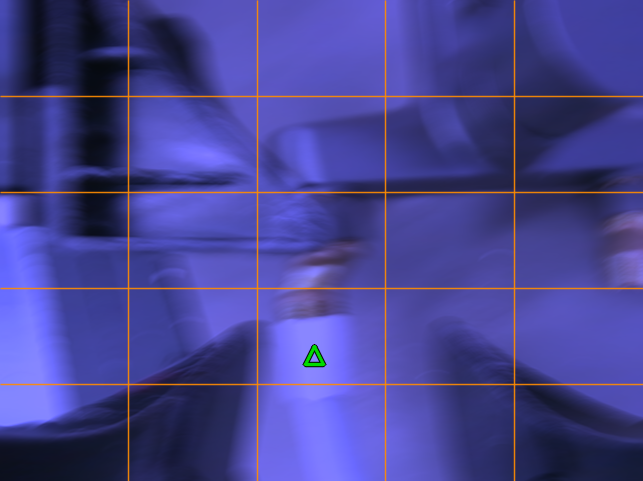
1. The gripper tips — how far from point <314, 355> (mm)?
~17 mm.
